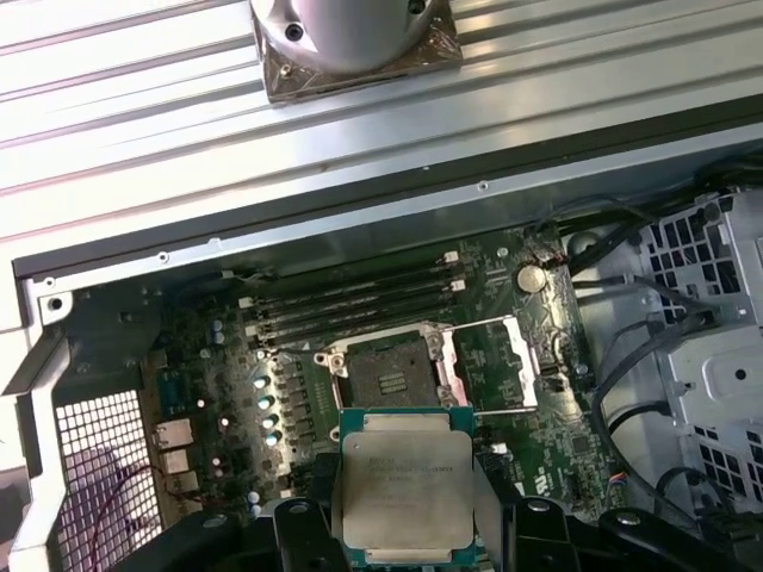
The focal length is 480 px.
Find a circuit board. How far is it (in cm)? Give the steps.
Pixel: (271, 352)
Edges: (192, 433), (591, 368)
Size in pixels = sqrt((591 - 192)^2 + (433 - 368)^2) = 404 px
Actual size: about 28.4 cm
Distance = focal length * actual size / size in pixels = 480 * 28.4 / 404 = 33.7 cm
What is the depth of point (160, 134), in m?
0.379
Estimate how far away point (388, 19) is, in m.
0.329
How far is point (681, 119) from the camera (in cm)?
19.8
